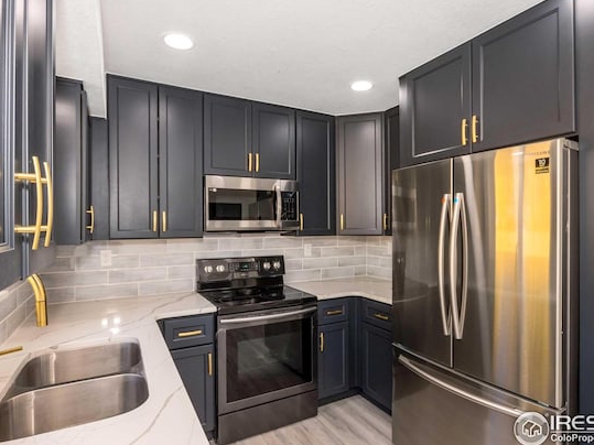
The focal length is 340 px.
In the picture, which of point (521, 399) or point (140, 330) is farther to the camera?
point (140, 330)

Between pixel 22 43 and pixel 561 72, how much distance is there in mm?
1807

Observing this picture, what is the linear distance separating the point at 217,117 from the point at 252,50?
746mm

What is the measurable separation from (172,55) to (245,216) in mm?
1141

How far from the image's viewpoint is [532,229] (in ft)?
4.48

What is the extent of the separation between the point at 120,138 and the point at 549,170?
2.37 m

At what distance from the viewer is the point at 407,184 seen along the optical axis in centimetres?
196

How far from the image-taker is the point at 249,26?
1662 mm

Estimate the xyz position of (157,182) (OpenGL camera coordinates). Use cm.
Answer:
(-97, 28, -233)

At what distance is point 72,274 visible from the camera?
91.1 inches

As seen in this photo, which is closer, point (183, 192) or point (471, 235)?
point (471, 235)

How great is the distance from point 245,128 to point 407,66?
122 cm

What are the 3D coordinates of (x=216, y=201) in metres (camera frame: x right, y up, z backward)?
(-0.59, 0.16, -2.47)

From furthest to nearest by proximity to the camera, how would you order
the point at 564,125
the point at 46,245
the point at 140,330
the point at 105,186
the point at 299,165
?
the point at 299,165 > the point at 105,186 > the point at 140,330 > the point at 564,125 > the point at 46,245

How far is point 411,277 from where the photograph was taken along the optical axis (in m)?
1.90

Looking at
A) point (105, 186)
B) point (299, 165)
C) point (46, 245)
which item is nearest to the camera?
point (46, 245)

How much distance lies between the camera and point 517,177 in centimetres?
142

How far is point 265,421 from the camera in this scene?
2.26 m

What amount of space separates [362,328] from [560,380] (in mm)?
1482

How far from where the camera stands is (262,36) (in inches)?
69.1

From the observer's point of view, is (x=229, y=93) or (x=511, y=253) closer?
(x=511, y=253)

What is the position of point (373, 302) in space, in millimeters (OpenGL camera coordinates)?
(588, -621, -2577)

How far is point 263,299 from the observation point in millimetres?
2431
